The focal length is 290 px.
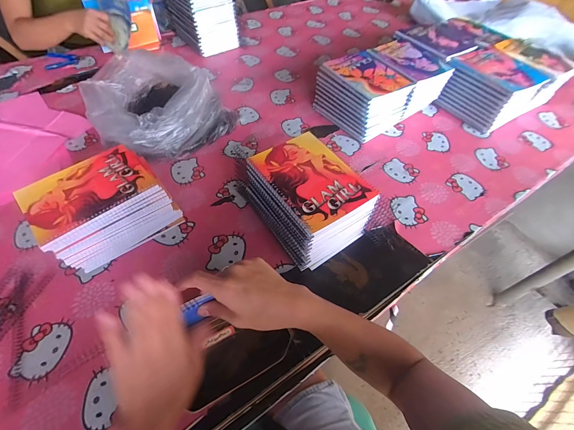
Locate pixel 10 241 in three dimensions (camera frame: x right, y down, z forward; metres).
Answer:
(-0.547, 0.052, 0.563)

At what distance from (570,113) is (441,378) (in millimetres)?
1119

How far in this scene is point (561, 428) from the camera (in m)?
1.014

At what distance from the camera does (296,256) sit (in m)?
0.541

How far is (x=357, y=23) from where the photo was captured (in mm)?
1271

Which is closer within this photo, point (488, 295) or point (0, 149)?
point (0, 149)

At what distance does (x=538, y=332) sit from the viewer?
1528 mm

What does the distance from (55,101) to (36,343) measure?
27.63 inches

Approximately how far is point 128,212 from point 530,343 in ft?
6.364

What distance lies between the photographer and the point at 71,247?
482mm

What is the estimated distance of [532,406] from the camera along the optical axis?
122.8 centimetres

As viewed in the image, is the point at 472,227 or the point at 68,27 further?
the point at 68,27

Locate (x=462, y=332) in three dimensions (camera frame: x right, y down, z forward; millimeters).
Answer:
(875, 592, 1455)

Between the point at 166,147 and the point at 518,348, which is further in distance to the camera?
the point at 518,348

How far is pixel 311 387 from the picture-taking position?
1.935 ft

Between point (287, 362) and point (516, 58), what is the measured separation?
1028 mm

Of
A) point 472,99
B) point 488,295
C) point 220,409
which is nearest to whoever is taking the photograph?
point 220,409

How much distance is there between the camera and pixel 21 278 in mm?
515

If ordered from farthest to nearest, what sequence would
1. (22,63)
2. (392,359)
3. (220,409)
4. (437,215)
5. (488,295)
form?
(488,295)
(22,63)
(437,215)
(220,409)
(392,359)

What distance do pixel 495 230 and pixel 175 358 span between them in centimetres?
216.0

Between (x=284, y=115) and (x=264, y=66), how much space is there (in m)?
0.290

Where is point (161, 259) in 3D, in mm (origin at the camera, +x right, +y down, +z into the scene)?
(-241, 86, 551)

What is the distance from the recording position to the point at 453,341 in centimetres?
142.7
